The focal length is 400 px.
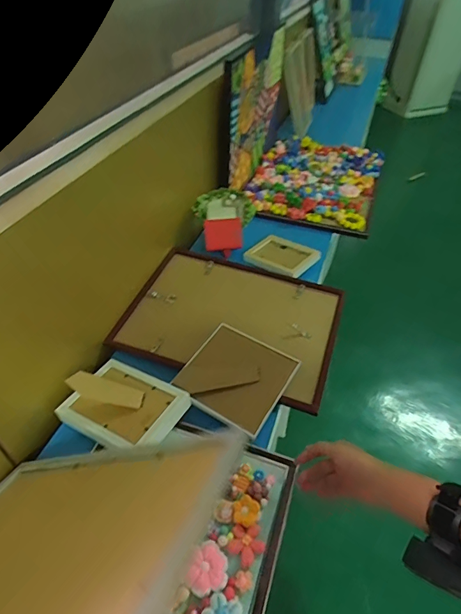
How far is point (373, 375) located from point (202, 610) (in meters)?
1.451

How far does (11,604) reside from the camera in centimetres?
51.6

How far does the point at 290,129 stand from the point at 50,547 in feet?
4.643

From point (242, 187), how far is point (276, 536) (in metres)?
0.940

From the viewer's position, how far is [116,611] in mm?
553

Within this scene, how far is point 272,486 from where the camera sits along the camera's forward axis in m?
0.587

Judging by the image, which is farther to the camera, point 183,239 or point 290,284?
point 183,239

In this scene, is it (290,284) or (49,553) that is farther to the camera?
(290,284)

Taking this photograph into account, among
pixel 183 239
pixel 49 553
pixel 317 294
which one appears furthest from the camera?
pixel 183 239

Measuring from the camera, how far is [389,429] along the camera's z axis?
1.483m

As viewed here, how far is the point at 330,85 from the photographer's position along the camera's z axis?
1.737 meters

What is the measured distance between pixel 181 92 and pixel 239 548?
91.3 centimetres

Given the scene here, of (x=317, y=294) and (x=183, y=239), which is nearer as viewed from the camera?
(x=317, y=294)

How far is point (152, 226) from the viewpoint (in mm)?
1100

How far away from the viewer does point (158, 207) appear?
1084 mm

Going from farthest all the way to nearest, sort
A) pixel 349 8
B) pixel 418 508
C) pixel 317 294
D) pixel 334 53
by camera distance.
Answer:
pixel 349 8
pixel 334 53
pixel 317 294
pixel 418 508

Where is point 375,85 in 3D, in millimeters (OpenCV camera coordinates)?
(750, -1142, 2056)

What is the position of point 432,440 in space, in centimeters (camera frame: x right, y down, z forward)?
(75.1, 49.7, 148.0)

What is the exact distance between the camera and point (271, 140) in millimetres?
1359

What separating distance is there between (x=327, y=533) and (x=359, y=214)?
1045 millimetres

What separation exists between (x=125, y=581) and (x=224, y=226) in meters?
0.706

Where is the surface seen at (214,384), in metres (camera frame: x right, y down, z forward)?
(-0.027, 0.134, 0.690)

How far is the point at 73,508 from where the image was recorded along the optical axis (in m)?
0.596
